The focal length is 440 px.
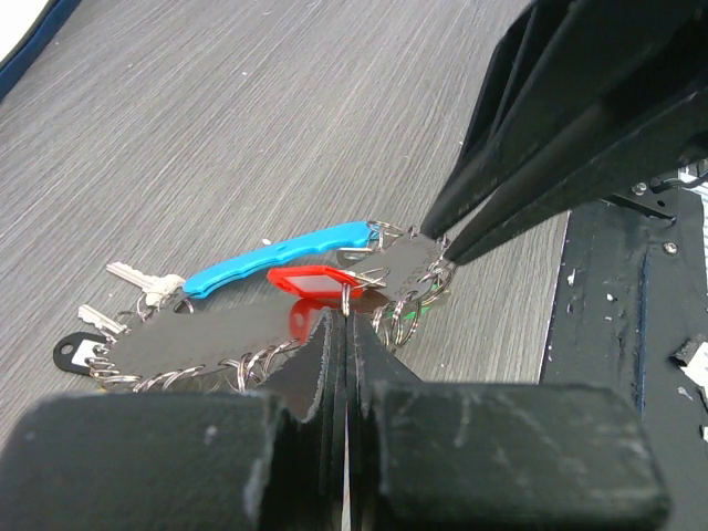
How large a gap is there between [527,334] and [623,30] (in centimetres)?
21.1

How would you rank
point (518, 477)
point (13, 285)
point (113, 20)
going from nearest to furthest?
1. point (518, 477)
2. point (13, 285)
3. point (113, 20)

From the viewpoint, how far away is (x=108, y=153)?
0.991ft

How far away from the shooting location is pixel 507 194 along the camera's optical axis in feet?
0.449

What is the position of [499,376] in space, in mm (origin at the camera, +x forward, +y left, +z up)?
(258, -86, -65)

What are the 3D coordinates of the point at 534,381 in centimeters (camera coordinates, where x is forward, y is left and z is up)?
(26.0, -10.8, -6.8)

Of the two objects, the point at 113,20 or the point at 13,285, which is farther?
the point at 113,20

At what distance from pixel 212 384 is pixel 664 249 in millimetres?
335

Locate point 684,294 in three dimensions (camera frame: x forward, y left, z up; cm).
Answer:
(30.7, -23.5, -1.9)

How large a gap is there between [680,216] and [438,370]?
0.839ft

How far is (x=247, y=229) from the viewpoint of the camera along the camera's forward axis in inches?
11.23

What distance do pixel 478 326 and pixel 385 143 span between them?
0.537 ft

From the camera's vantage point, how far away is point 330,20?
42.5 centimetres

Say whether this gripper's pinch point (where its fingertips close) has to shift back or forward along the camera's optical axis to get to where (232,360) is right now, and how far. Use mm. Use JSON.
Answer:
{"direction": "forward", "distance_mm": 23}

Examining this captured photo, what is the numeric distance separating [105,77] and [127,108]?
41 millimetres

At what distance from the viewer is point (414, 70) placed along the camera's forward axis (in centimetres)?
40.1

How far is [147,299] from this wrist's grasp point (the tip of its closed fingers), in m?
0.153

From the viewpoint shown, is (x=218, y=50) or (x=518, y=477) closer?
(x=518, y=477)

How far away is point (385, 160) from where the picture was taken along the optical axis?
0.336 m

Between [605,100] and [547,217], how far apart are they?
35 mm

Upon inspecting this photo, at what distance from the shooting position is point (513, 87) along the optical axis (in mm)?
134

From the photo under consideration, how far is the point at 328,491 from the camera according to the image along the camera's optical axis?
0.064 metres

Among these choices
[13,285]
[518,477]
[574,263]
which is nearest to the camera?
[518,477]

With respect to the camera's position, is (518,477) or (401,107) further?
(401,107)

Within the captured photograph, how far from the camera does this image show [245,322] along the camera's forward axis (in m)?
0.199

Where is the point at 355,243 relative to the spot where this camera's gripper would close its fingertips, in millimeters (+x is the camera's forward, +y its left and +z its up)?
(113, -4, 33)

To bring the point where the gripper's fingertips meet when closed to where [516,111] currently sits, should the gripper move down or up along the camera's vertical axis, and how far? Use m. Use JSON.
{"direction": "up", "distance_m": 0.061}
